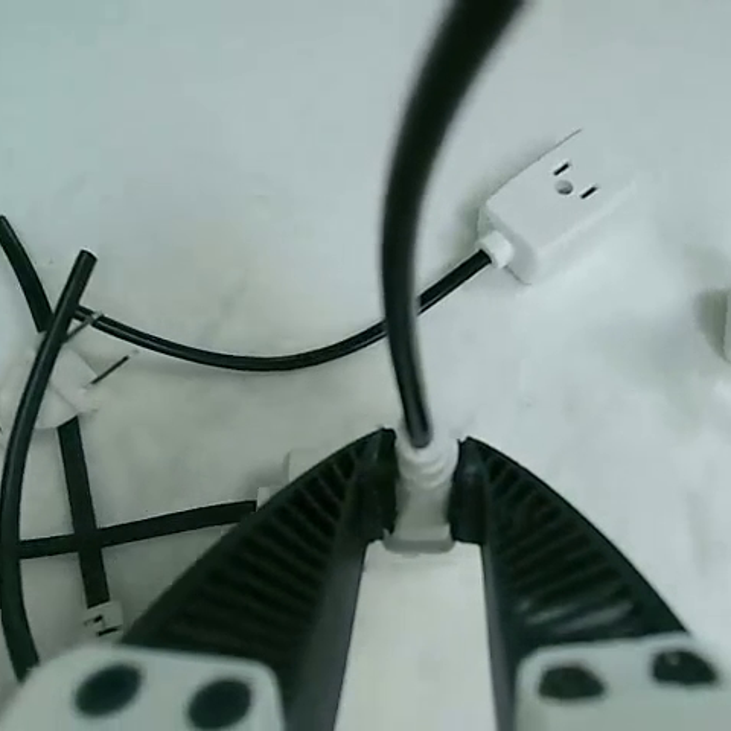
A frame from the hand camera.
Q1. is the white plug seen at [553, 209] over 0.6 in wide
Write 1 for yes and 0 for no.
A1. 1

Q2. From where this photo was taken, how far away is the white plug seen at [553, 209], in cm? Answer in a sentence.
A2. The camera sees the white plug seen at [553, 209] at a depth of 22.1 cm.

